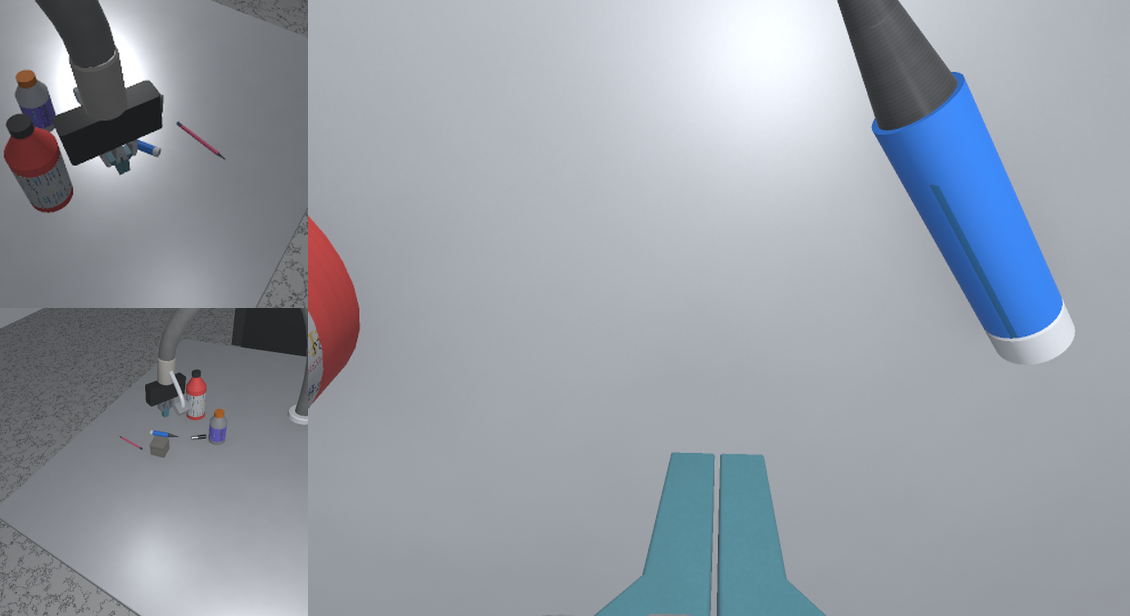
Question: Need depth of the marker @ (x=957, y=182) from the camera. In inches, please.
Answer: I'd estimate 3.7 inches.

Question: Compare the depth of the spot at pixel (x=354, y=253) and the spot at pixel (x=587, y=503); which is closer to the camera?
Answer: The spot at pixel (x=354, y=253) is nearer.

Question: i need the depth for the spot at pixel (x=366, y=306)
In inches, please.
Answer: Estimated at 4.8 inches.

